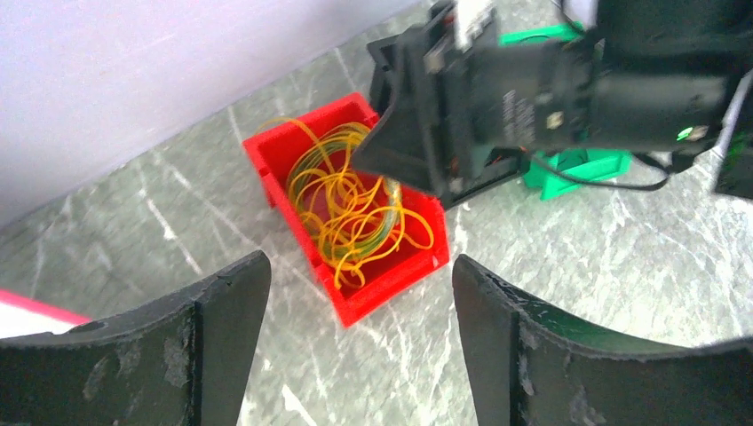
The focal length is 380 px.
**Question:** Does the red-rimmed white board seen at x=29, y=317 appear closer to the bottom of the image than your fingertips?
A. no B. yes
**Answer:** B.

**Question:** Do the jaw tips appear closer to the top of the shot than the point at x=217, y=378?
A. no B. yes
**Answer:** B.

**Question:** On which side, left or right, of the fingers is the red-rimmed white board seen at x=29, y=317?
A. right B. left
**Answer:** B.

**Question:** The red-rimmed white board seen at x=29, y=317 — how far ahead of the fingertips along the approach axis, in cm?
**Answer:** 1.0 centimetres.

